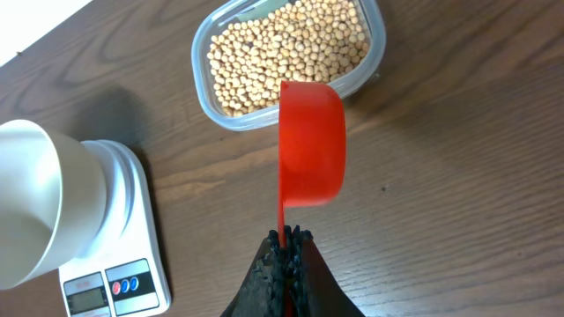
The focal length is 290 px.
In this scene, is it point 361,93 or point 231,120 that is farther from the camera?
point 361,93

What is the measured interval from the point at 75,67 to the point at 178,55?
0.653 ft

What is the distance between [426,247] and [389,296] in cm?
5.2

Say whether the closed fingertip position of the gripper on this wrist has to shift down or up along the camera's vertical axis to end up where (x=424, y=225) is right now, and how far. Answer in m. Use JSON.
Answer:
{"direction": "down", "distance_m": 0.023}

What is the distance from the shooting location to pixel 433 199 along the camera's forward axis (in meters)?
0.24

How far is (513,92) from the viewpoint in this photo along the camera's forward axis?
9.02 inches

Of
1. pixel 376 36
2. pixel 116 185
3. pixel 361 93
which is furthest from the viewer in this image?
pixel 116 185

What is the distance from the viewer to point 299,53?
0.805 ft

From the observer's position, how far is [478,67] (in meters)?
0.24

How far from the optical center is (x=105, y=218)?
1.039 ft

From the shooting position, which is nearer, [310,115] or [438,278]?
[310,115]

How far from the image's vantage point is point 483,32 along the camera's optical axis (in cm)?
24.3

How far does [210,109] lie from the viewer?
24.7 cm

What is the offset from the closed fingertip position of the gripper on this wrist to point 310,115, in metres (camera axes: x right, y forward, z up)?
(0.011, 0.007, 0.050)

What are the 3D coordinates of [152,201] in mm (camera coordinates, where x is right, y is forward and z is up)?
(-155, 347, -53)

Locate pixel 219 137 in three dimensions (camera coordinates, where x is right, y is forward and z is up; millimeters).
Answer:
(-67, 325, 22)

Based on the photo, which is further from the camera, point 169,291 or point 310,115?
point 169,291

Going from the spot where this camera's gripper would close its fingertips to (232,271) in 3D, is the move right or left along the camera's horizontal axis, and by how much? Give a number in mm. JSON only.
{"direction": "left", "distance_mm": 49}

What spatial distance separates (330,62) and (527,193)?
0.18 meters

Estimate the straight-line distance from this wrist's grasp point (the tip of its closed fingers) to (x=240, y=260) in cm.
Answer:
21.7

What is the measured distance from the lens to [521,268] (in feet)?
0.70

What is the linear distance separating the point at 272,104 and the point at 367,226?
0.450ft

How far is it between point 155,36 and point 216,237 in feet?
0.91

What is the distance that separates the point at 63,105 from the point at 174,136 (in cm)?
22.6

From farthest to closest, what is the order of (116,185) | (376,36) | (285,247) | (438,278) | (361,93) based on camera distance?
1. (116,185)
2. (361,93)
3. (438,278)
4. (376,36)
5. (285,247)

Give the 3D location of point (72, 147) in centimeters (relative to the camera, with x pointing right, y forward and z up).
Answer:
(-21.1, 29.0, 1.0)

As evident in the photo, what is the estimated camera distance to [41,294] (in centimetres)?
39.7
